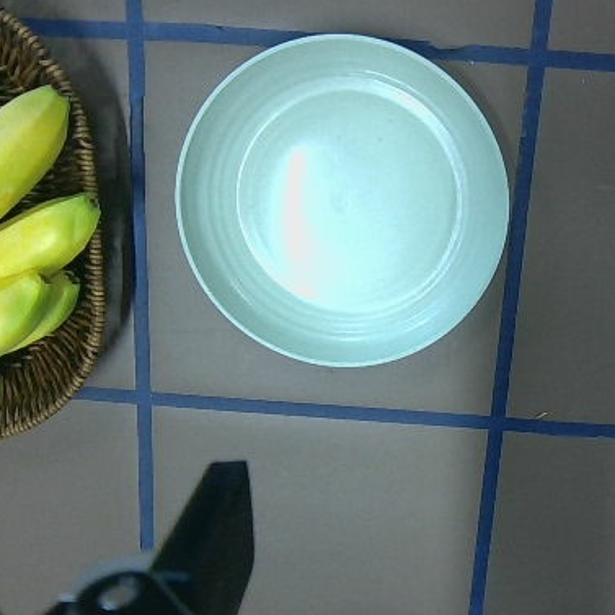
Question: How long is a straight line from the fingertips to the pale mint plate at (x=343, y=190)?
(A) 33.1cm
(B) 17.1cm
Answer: A

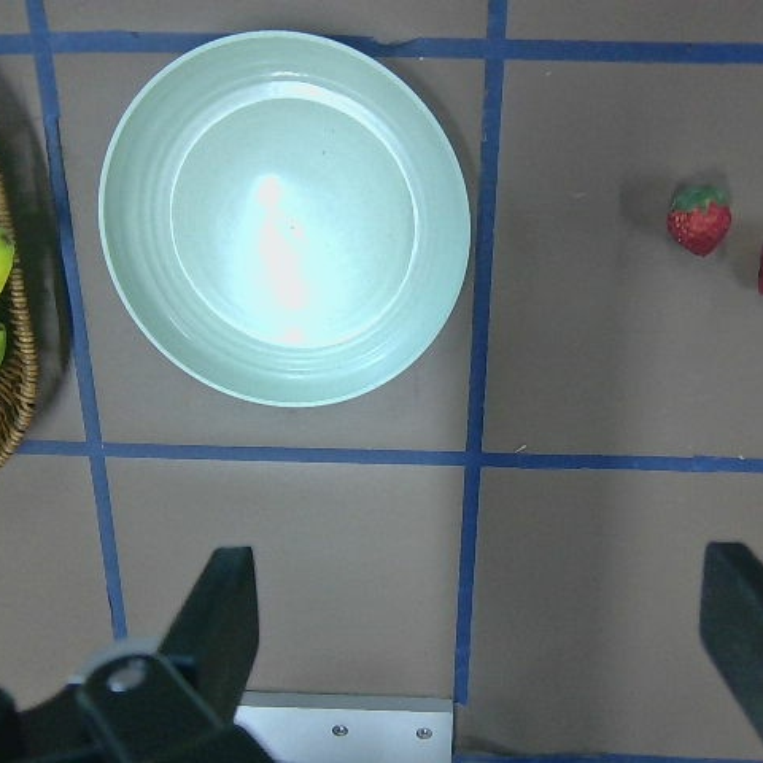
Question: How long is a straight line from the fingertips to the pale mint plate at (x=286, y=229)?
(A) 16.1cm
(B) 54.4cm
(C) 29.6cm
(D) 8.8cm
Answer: C

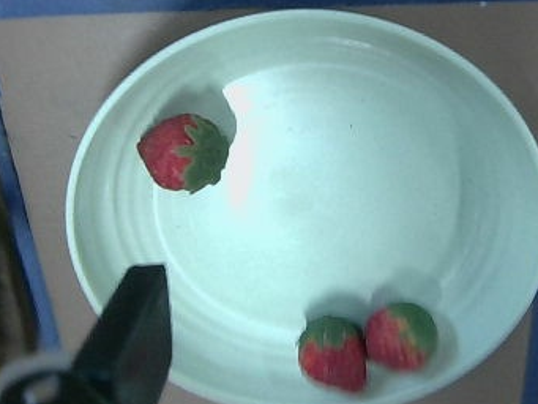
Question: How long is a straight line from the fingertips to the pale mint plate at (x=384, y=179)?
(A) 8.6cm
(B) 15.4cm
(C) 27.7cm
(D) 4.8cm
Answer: B

